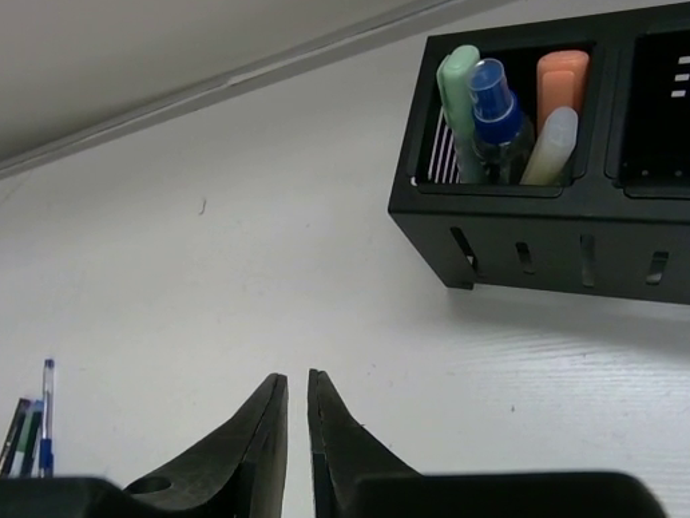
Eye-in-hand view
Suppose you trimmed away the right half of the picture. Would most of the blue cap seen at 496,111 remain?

no

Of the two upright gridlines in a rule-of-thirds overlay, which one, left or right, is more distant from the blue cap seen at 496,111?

left

